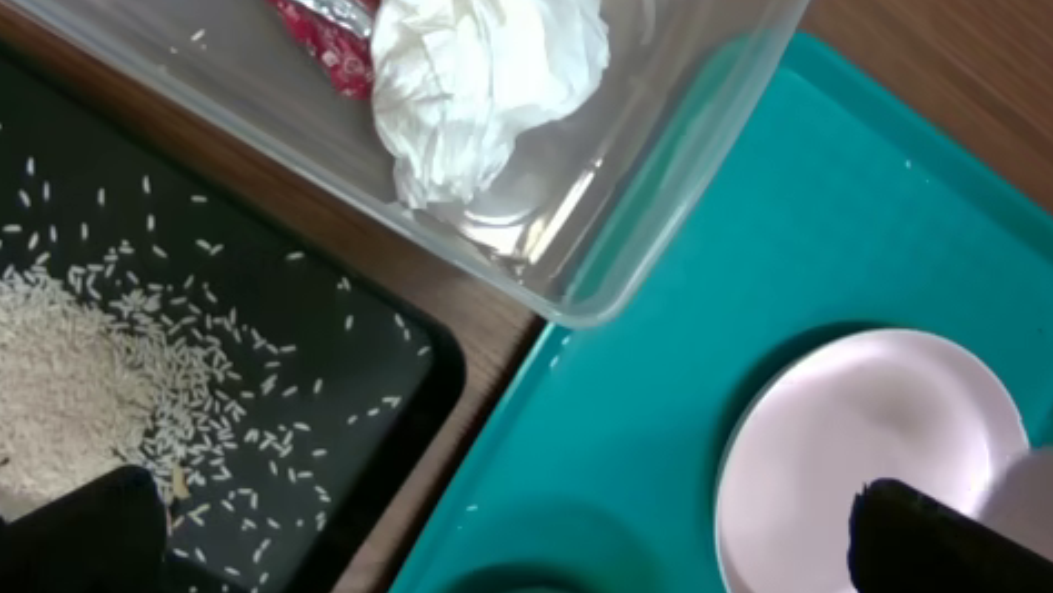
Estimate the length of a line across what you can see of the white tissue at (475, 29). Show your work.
Actual size ≈ 9.8 cm
Edges: (376, 29), (605, 29)
Size in the image = 605 - 376 = 229 px
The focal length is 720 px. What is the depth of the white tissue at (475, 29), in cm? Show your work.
Distance = focal length · actual size / size in the image = 720 · 9.8 / 229 = 30.8 cm
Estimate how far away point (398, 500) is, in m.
0.347
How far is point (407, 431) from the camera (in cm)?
34.5
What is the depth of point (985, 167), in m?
0.385
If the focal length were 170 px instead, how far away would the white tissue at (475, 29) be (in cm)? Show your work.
Distance = focal length · actual size / size in the image = 170 · 9.8 / 229 = 7.3 cm
